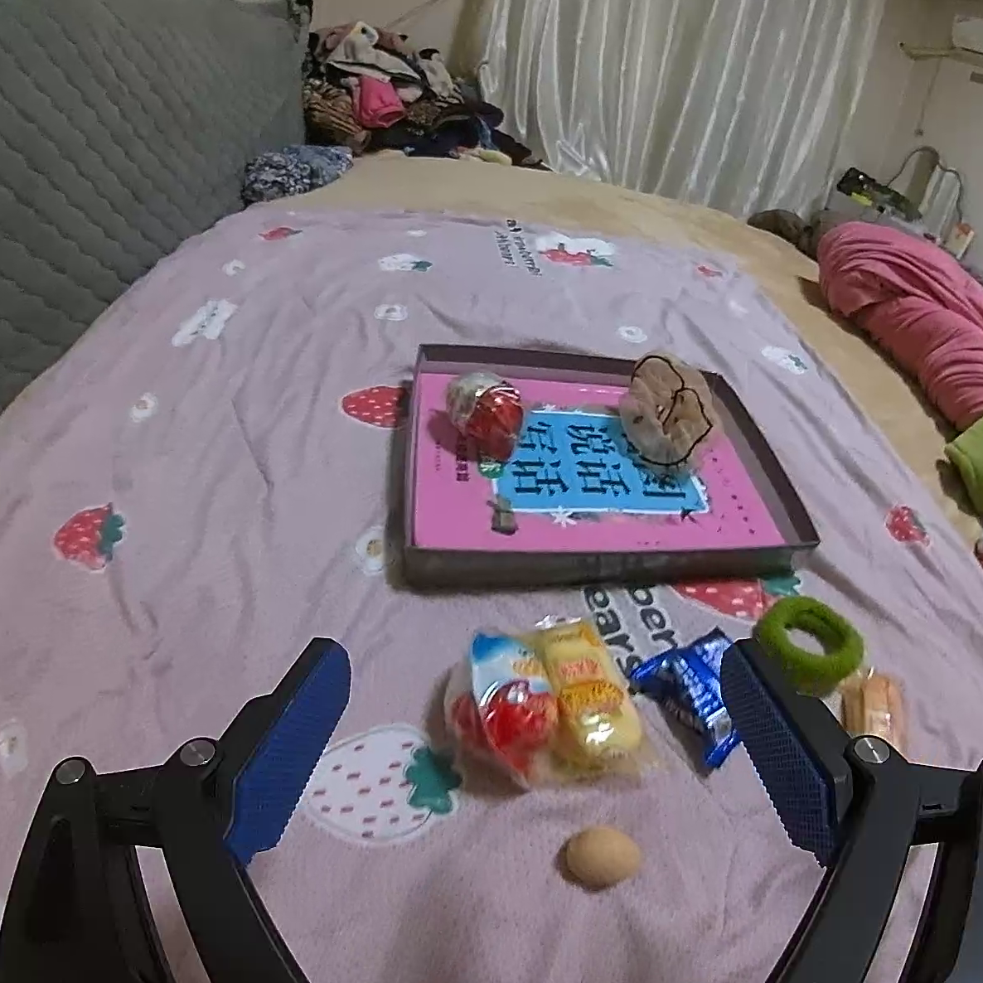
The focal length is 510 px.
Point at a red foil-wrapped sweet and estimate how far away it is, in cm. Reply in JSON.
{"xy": [486, 409], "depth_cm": 36.8}
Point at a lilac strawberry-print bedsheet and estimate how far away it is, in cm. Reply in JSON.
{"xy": [176, 513], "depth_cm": 28.5}
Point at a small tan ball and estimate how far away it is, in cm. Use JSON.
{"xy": [600, 854], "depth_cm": 19.1}
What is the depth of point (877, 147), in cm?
212.1
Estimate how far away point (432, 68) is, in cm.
140.1
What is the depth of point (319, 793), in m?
0.198
